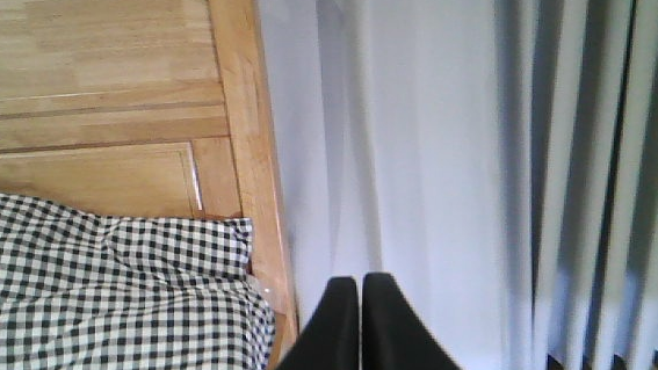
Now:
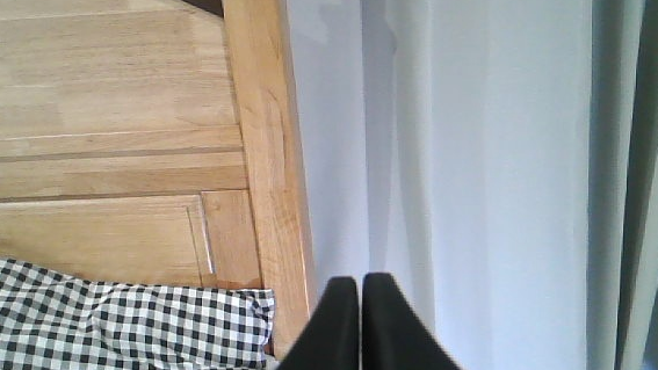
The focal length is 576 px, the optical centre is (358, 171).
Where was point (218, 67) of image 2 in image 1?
[204, 37]
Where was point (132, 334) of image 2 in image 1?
[139, 252]
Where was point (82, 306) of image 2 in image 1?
[96, 234]
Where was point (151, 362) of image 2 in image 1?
[155, 274]
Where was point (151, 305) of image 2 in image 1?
[153, 231]
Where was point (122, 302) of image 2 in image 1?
[129, 229]
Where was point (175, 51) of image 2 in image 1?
[169, 25]
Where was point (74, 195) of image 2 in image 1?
[87, 144]
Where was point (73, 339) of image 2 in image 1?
[92, 254]
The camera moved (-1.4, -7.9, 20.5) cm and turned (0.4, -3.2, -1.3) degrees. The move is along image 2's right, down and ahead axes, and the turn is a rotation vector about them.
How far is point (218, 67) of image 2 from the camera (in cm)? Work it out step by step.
Same point in image 1: (204, 37)
Lens distortion: small
Without the rotation = (204, 37) rotated by (-0.4, 3.2, 1.3) degrees = (241, 40)
Disparity in y = 40 - 67 = -27 px
Pixels from centre = 40 - 171 = -131 px
Depth = (focal length × move down - pixels from centre × move ahead) / disparity = (576 × (-7.9) - (-131) × 20.5) / (-27) = (-4550.4 - (-2685.5)) / (-27) = -1864.9 / (-27) = 69.1 cm
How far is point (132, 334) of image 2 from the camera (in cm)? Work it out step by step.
Same point in image 1: (139, 252)
Lens distortion: small
Without the rotation = (139, 252) rotated by (-0.4, 3.2, 1.3) degrees = (173, 250)
Disparity in y = 250 - 334 = -84 px
Pixels from centre = 250 - 171 = 79 px
Depth = (focal length × move down - pixels from centre × move ahead) / disparity = (576 × (-7.9) - 79 × 20.5) / (-84) = (-4550.4 - 1619.5) / (-84) = -6169.9 / (-84) = 73.5 cm
